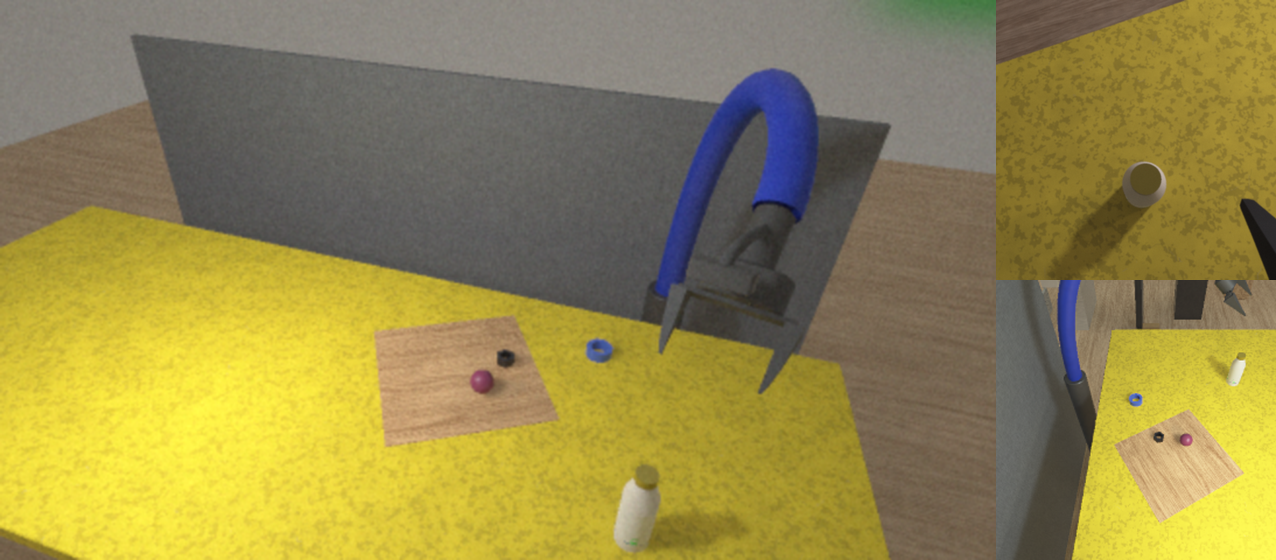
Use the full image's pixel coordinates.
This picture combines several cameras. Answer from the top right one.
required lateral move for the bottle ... Right
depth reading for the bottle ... 0.269 meters
